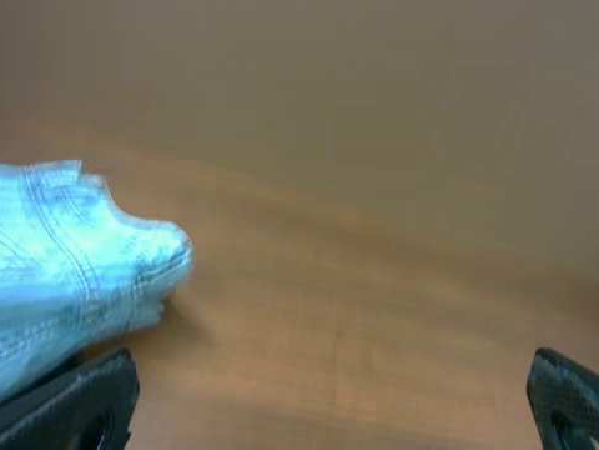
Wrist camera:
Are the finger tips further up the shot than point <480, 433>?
Yes.
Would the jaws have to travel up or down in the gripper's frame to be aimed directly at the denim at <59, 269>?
To aim directly at the denim at <59, 269>, the end effector must shift, in its own frame, down.
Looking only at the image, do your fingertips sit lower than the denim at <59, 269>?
Yes.
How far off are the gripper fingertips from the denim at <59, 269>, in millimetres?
Distance from the claw tips to the denim at <59, 269> is estimated at 237 mm.
